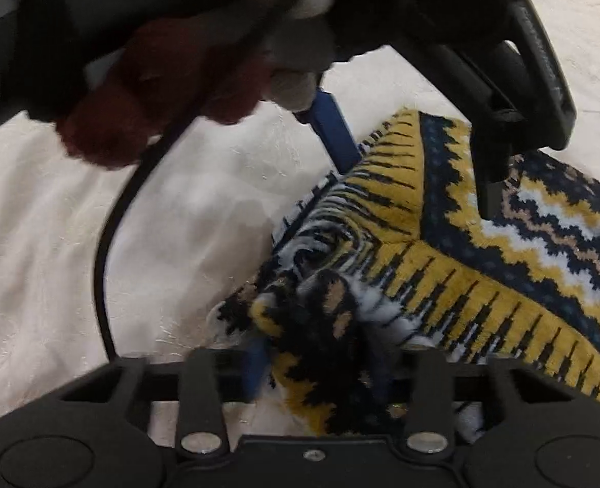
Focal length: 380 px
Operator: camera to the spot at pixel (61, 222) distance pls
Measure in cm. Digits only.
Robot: 21.3
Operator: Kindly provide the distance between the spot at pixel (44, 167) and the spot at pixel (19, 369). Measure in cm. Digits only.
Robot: 14.5
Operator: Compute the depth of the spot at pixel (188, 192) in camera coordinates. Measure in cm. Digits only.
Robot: 23.2
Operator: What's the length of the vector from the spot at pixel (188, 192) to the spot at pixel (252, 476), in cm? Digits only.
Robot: 20.4
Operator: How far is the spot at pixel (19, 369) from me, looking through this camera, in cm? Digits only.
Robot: 16.5
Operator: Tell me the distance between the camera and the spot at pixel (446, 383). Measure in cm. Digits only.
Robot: 7.7
